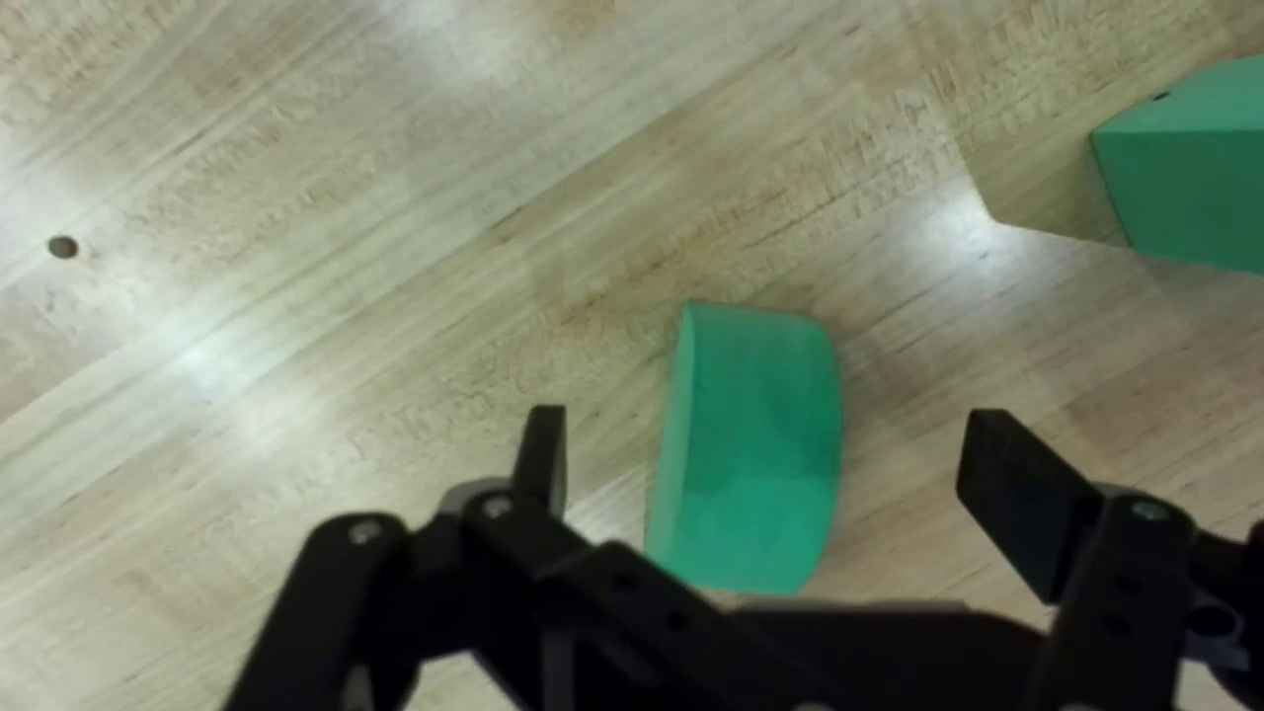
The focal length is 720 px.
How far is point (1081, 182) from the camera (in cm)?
20.2
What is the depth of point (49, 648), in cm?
24.3
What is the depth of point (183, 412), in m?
0.222
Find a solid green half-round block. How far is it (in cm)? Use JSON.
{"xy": [744, 497], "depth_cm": 16.4}
